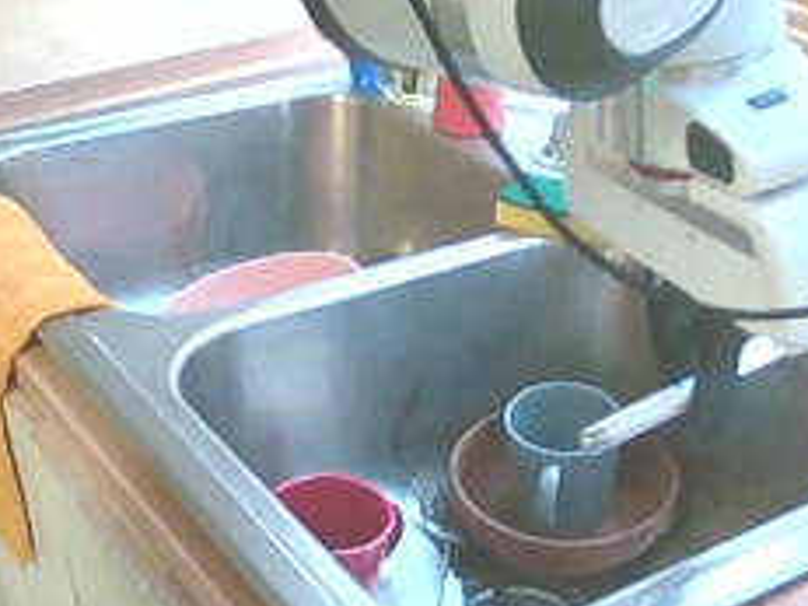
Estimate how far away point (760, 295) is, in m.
0.625
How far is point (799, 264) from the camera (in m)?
0.584
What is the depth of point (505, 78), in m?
0.542
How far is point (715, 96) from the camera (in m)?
0.588
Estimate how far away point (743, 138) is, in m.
0.573
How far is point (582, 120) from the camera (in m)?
0.708
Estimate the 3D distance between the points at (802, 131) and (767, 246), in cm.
5.7
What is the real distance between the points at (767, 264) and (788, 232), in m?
0.034
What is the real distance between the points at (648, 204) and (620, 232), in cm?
3.7
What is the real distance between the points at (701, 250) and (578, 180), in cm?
10.8
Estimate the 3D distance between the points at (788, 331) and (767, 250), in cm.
3.7
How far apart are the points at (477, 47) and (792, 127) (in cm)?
14.0
